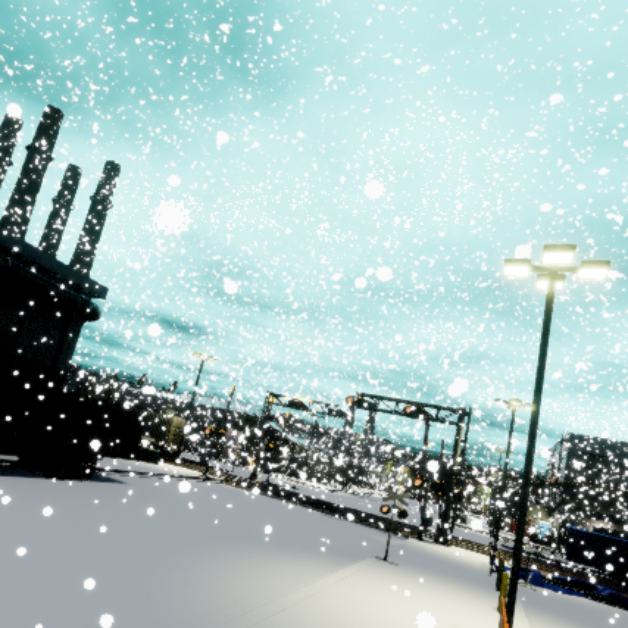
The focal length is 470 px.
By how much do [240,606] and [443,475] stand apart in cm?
2304

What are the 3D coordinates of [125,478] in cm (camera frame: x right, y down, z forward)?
(-1067, 939, 2460)

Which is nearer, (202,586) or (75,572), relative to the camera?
(75,572)

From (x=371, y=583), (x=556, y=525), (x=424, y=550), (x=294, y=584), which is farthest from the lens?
(x=556, y=525)

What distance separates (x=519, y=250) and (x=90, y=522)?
1365 cm

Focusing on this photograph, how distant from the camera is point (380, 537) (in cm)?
2772

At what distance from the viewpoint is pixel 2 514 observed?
37.7 ft

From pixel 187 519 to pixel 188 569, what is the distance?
6925 mm

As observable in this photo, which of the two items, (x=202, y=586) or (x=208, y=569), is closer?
(x=202, y=586)

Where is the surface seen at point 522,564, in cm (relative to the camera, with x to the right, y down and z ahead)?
(1271, 1569, 2972)

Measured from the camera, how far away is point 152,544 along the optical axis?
12.5 m

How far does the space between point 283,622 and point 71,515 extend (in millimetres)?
8473

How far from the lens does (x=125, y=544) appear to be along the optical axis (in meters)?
11.8

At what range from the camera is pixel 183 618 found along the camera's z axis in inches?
318

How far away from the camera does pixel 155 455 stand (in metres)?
35.3

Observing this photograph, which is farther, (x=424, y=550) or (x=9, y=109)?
(x=424, y=550)

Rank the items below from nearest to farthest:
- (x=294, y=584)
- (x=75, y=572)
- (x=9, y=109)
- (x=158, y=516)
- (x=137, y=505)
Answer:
1. (x=9, y=109)
2. (x=75, y=572)
3. (x=294, y=584)
4. (x=158, y=516)
5. (x=137, y=505)

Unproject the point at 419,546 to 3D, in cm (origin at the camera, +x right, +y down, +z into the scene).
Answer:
(577, 1315, 2615)

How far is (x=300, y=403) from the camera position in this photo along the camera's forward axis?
45.4 m

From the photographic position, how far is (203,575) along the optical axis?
11.0 m

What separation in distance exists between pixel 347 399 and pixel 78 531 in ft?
79.8

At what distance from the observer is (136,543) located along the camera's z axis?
12.2 m

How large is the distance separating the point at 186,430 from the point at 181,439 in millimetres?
37028
